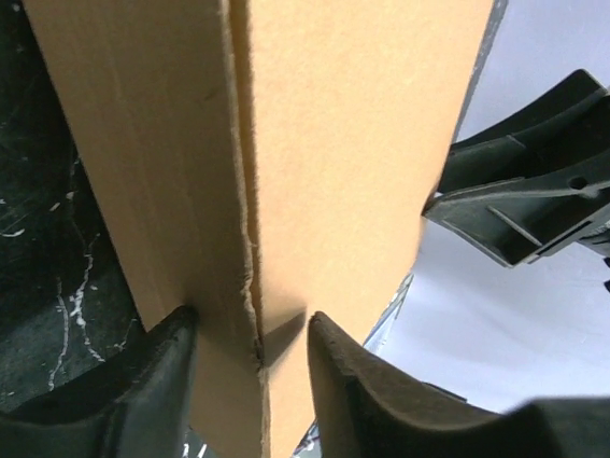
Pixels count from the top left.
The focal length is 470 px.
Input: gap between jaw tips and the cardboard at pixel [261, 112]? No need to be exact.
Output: 8 centimeters
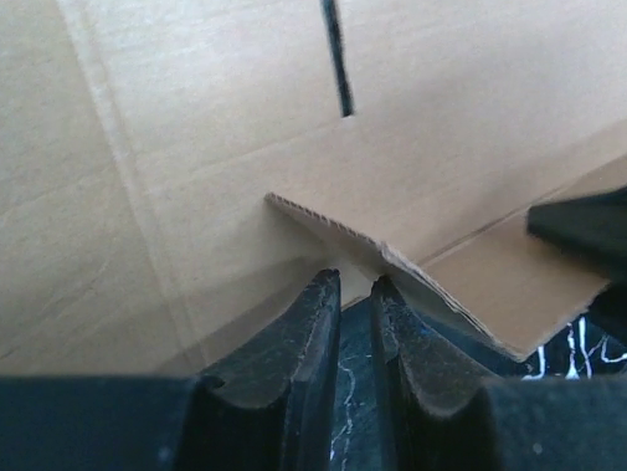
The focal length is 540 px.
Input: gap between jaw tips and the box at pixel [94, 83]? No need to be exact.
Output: 8 centimeters
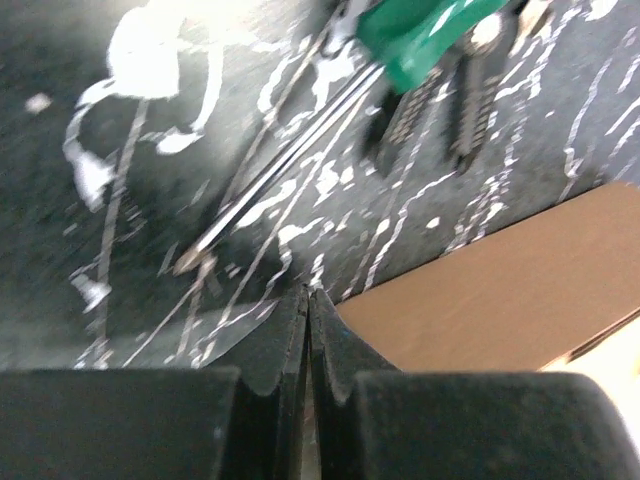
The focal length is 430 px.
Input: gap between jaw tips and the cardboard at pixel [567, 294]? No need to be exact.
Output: 10 centimeters
